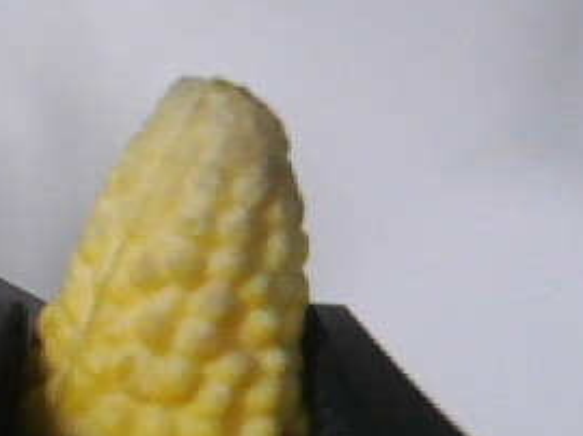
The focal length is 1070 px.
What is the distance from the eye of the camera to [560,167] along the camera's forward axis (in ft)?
1.618

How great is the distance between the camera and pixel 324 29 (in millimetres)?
518

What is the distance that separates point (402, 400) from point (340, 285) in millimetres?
513

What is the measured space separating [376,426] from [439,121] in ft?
1.420

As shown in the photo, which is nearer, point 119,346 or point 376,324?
point 119,346

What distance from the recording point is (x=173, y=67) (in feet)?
1.932

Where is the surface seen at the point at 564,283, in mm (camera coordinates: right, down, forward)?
(127, 30, 527)

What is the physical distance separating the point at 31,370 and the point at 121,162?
0.023 metres

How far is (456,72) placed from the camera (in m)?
0.493

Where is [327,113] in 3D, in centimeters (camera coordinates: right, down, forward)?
(1.8, -5.3, 54.6)

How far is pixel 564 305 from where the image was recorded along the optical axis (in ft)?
1.752

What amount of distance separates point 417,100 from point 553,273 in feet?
0.338

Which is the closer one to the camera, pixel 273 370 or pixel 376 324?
pixel 273 370

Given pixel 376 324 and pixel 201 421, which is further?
pixel 376 324

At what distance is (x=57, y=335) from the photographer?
105 mm

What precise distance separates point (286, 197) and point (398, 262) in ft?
1.550

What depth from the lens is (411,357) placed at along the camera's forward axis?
1.995ft

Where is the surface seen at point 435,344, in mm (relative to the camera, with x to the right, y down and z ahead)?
(75, 67, 592)

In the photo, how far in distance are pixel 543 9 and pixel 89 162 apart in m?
0.319

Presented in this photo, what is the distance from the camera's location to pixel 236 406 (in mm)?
95

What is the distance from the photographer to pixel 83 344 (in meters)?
0.100
